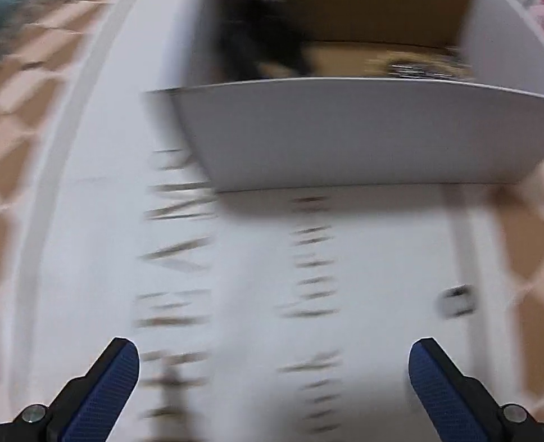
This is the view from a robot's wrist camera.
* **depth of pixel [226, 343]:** 13.6 centimeters
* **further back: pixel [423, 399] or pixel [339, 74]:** Pixel [339, 74]
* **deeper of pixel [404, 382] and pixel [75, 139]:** Pixel [75, 139]
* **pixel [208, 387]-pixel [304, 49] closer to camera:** Pixel [208, 387]
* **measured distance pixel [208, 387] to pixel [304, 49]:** 18.3 centimeters
